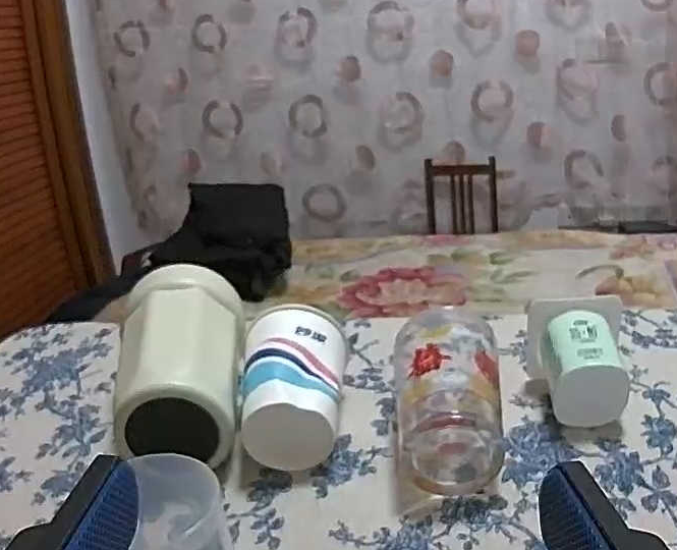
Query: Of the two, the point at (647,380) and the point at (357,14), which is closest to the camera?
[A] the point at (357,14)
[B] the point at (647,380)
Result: [B]
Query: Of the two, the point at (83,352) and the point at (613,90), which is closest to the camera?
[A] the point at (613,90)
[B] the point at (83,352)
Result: [B]
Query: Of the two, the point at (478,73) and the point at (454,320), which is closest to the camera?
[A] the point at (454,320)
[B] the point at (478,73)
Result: [A]
